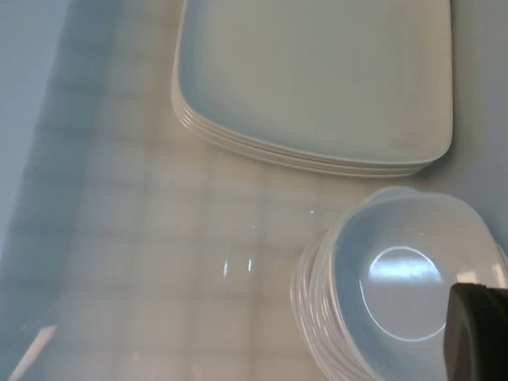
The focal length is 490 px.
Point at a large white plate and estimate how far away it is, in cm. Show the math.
Pixel: (313, 66)
Edges: (173, 76), (451, 76)
Size in the image = 451 - 173 = 278 px
Real size ≈ 23.9 cm
Distance = focal length × real size / size in the image = 490 × 23.9 / 278 = 42.1 cm
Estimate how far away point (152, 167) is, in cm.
39.4
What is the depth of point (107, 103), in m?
0.41
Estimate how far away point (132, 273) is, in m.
0.36
